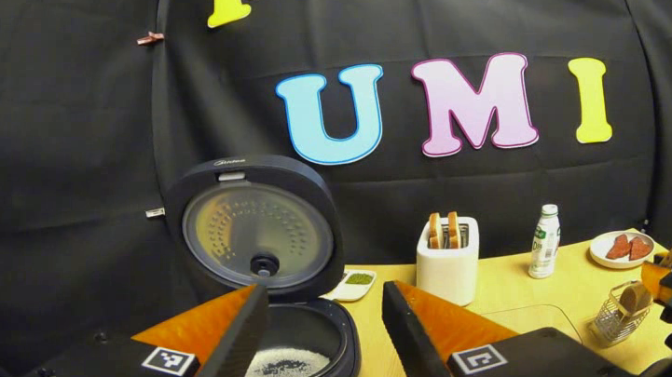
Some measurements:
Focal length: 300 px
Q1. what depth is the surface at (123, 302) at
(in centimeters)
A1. approximately 72.7 cm

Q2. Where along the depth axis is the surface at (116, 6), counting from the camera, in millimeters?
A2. approximately 686 mm

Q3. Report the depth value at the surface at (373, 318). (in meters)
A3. approximately 0.595 m

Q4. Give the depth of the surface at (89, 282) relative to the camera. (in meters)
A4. approximately 0.632 m

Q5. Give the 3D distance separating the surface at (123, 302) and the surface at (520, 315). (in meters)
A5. approximately 1.088 m

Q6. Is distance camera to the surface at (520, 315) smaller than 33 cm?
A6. no

